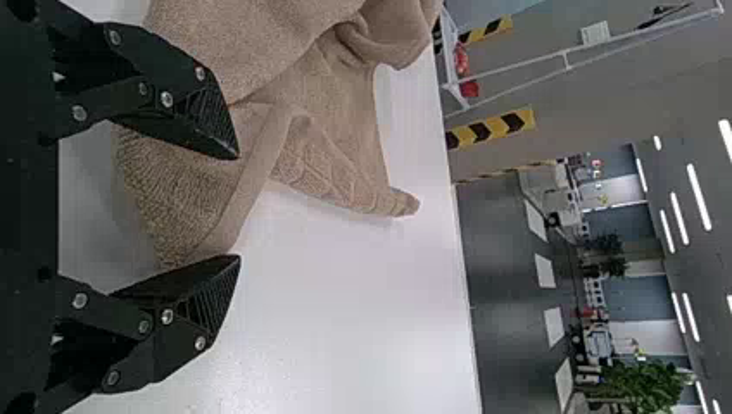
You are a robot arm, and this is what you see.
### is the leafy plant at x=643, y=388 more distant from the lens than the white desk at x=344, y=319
Yes.

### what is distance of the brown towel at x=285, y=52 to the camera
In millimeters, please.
Approximately 269 millimeters.

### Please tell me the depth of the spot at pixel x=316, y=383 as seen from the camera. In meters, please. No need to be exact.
Approximately 0.26 meters.

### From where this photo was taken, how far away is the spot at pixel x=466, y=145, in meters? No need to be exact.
Approximately 2.33 meters.

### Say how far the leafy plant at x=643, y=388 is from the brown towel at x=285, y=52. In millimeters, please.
Approximately 9109 millimeters.

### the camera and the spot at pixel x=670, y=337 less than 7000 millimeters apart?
No.

